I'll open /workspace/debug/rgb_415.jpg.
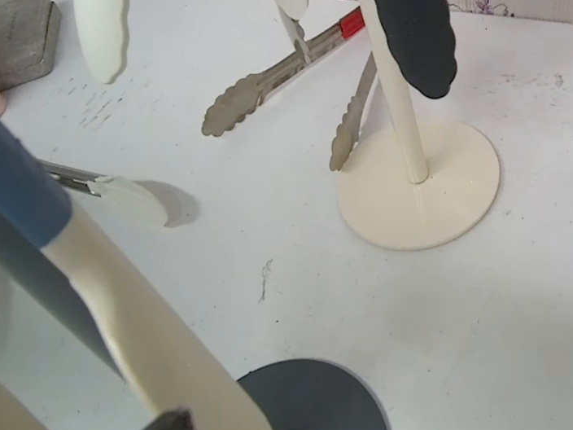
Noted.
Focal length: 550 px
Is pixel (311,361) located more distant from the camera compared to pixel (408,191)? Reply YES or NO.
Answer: NO
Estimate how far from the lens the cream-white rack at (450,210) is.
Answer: 42.3 cm
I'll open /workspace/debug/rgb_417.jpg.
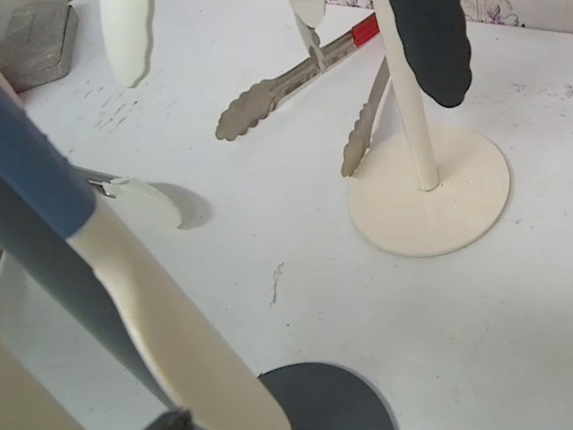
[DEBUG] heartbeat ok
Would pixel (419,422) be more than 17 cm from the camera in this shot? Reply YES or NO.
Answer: YES
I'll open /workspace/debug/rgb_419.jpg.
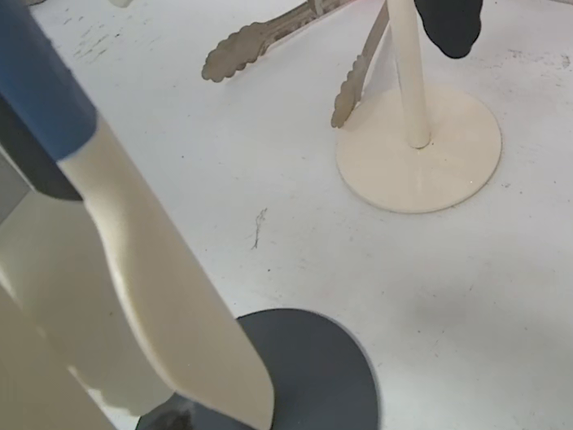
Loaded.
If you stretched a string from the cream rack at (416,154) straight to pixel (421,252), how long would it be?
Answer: 8.7 cm
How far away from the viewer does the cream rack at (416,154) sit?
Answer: 44.1 cm
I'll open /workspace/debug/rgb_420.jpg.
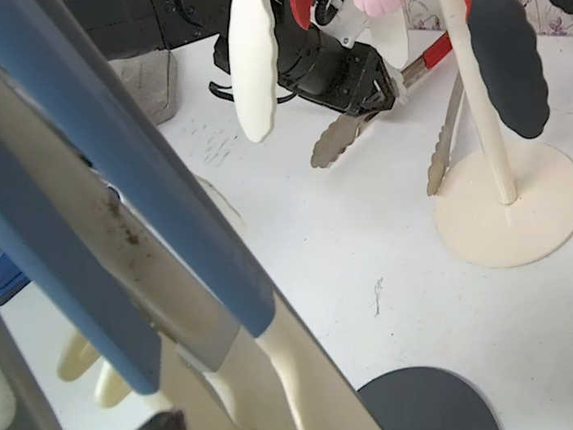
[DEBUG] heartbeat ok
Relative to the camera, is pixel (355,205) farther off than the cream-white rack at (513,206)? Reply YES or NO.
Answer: YES
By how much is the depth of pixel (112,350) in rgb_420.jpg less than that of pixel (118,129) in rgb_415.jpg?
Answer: 47.4 cm
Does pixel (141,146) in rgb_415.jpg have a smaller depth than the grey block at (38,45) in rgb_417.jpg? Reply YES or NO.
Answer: YES
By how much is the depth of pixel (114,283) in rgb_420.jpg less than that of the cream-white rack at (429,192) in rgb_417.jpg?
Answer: 29.0 cm
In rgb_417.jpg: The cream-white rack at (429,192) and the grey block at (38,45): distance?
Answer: 55.4 cm
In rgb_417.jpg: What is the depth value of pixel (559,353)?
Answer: 33.7 cm
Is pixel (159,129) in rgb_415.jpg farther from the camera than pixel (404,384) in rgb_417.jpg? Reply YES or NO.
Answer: YES
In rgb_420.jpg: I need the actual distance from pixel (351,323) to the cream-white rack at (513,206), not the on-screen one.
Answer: 16.9 cm
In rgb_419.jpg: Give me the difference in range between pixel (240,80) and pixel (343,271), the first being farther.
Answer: 15.4 cm
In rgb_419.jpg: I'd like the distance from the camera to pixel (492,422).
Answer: 31.5 cm
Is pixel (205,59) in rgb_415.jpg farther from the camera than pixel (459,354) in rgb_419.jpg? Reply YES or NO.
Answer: YES
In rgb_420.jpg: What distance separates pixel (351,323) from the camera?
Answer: 47.5 cm
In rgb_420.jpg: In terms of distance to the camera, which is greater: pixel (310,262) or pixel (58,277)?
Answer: pixel (310,262)
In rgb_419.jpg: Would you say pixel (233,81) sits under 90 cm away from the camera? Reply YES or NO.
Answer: YES
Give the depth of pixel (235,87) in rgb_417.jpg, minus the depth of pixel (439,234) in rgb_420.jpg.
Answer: 14.9 cm
